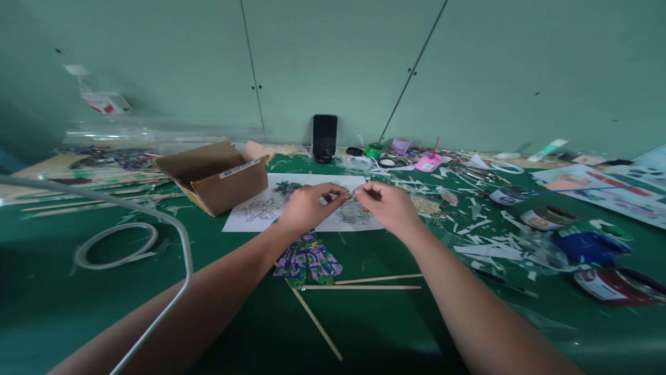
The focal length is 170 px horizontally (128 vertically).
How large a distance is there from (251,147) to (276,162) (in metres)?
0.14

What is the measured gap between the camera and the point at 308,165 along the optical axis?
490mm

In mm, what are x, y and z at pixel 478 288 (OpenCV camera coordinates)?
(155, 143, 200)

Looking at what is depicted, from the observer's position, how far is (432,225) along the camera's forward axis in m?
0.36

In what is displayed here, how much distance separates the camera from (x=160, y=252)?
0.24 meters

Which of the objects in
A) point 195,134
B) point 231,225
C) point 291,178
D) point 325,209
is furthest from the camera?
point 195,134

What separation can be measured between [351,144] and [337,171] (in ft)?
0.68

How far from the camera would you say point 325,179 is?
44.0 cm

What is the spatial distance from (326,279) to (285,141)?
54.1 cm

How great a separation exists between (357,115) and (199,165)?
1.532 feet

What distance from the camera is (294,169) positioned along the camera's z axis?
46.4cm

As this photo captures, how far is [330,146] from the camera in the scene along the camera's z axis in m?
0.54

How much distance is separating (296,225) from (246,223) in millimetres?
123

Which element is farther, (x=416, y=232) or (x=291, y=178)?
(x=291, y=178)

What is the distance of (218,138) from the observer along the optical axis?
0.53 m

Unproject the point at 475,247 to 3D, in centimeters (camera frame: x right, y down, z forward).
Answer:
(25.2, 14.3, 33.4)

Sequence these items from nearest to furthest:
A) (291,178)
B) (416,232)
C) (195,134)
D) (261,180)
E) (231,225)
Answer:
(416,232) → (231,225) → (261,180) → (291,178) → (195,134)

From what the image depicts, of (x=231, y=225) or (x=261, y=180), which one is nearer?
(x=231, y=225)

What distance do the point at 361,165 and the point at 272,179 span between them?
10.46 inches

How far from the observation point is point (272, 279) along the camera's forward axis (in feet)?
0.75

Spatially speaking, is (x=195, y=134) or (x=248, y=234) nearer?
(x=248, y=234)

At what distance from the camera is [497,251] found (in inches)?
13.14

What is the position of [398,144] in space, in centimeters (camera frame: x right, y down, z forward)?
(21.7, -19.1, 61.2)
